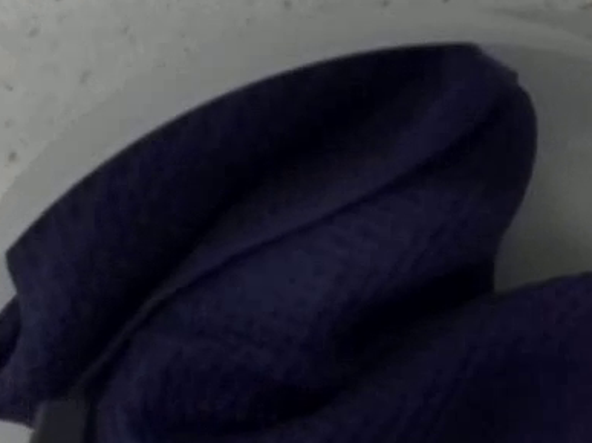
Question: How much larger is the depth of point (530,49) than that of the dark-blue woven towel @ (361,414) (millimetres)? Tell me briefly.
Answer: by 57 mm

Question: Does point (549,61) or point (429,402) sit farther from the camera? Answer in a sentence.
Answer: That would be point (549,61).

Question: Is point (219,86) nearer to the camera than point (87,309), or the other way round? Tell me briefly.
Answer: Point (87,309).

Question: What's the distance to point (72,223) from the camera position (millimetres)? Answer in a sentence.
Answer: The camera is 218 mm from point (72,223).

Question: What's the distance from my viewpoint to point (216,132) (millimetres)? Tell me briefly.
Answer: 225 mm.

Question: What is the direct line distance between the dark-blue woven towel @ (361,414) and point (219,86) (millimetres)? Answer in a sentence.
Answer: It's about 93 mm.

